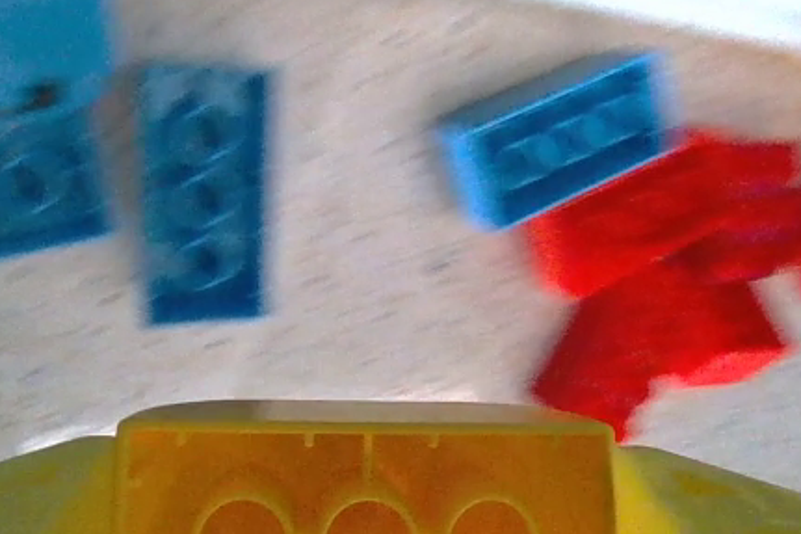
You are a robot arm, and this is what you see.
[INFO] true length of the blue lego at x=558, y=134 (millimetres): 66
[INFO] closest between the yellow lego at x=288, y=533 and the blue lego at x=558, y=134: yellow lego
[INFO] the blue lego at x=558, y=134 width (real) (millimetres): 36
